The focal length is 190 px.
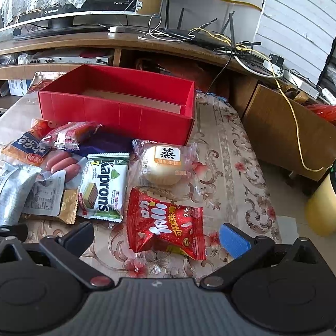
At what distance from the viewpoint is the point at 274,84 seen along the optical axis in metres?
0.48

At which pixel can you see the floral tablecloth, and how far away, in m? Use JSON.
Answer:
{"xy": [229, 165], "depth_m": 0.335}

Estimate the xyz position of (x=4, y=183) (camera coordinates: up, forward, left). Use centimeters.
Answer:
(-1.5, 17.3, 19.8)

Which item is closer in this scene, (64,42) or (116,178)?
(116,178)

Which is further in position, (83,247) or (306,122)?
(306,122)

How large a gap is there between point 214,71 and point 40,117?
0.58 m

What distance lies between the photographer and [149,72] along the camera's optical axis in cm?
41.1

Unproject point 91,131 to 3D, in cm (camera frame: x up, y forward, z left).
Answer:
(5.9, 28.4, 11.9)

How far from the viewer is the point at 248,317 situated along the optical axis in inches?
1.43

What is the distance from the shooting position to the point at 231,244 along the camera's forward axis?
0.366 ft

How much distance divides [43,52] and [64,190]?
2.097 feet

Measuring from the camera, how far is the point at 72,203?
209 mm

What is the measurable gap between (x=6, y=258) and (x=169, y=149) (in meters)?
0.23

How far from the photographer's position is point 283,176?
2.596 feet

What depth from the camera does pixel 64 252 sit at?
0.07 metres

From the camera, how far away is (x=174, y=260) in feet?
0.68

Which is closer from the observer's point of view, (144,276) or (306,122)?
(144,276)

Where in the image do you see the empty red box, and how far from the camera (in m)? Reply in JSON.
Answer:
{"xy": [116, 110], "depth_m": 0.289}

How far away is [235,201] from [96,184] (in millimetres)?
203
